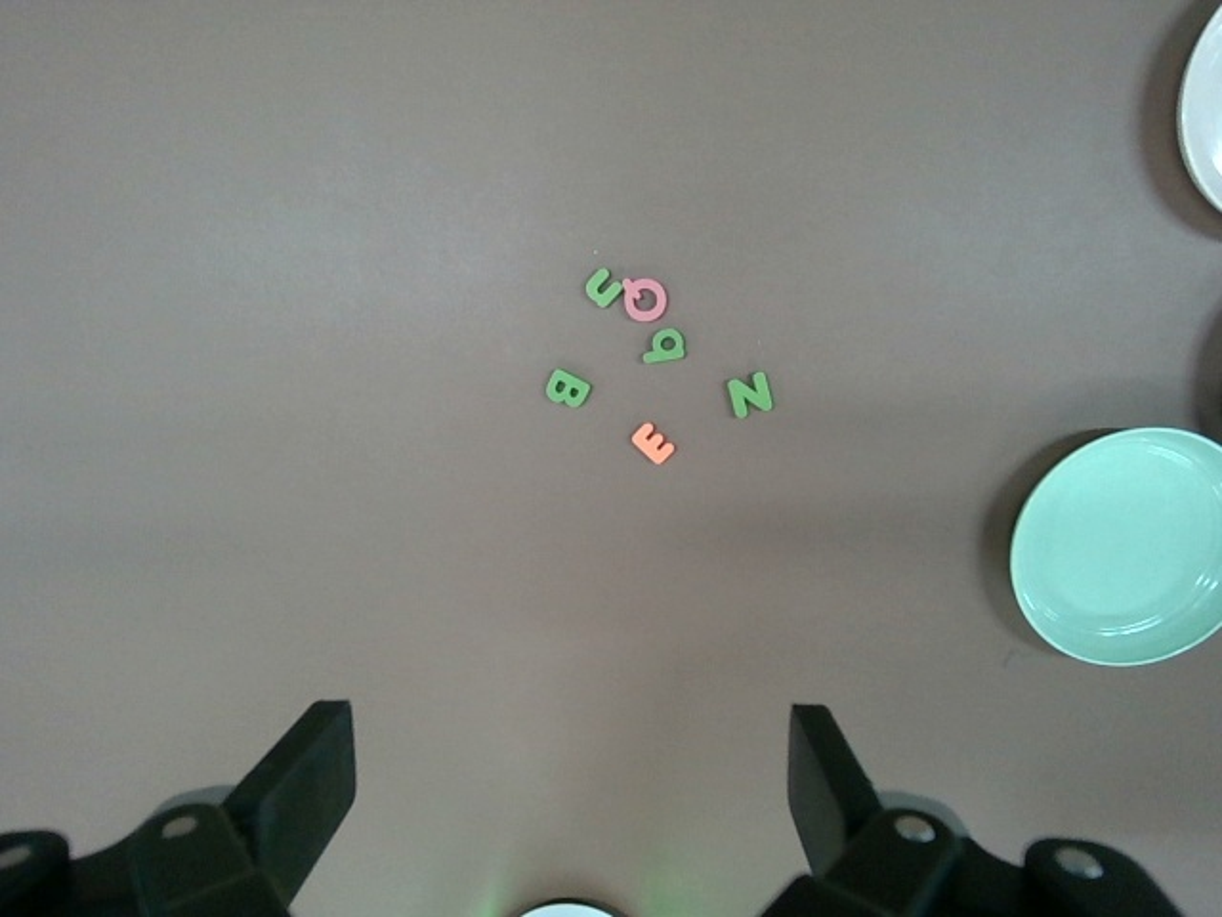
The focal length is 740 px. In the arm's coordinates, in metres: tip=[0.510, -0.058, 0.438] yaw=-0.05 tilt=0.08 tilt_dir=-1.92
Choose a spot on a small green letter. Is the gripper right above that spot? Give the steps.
Small green letter: pixel (566, 390)
Spot straight below the gripper: (617, 453)
Gap right in the image ≈ -0.040 m
Gap up in the image ≈ 0.052 m
Image right, in the arm's axes = (cos(yaw), sin(yaw)) = (cos(-0.05), sin(-0.05)) = (0.999, -0.050)
Image up, in the arm's axes = (-sin(yaw), cos(yaw)) = (0.050, 0.999)
Move = gap right * image right + gap up * image up = -0.040 * (0.999, -0.050) + 0.052 * (0.050, 0.999) = (-0.037, 0.054) m
Target = tip + move = (0.510, -0.058) + (-0.037, 0.054) = (0.473, -0.004) m
Distance to move = sqrt((-0.037)^2 + 0.054^2) = 0.065 m
Lined up (within 0.02 m)? 0.065 >= 0.02, so no
